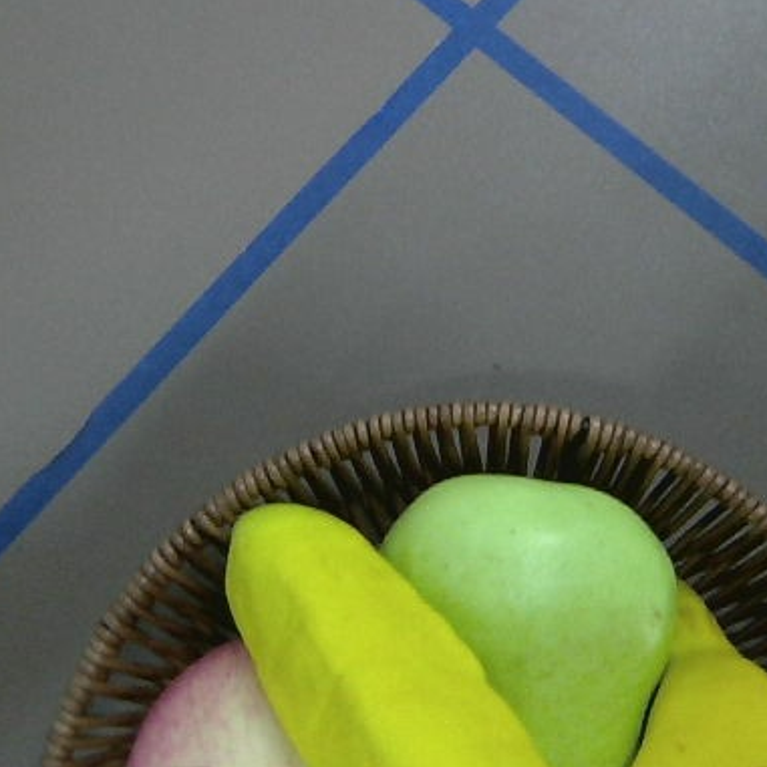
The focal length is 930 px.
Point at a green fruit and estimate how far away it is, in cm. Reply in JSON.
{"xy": [528, 598], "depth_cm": 21.1}
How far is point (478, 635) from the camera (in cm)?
21.1
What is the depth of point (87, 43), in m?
0.316
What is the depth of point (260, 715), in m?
0.211
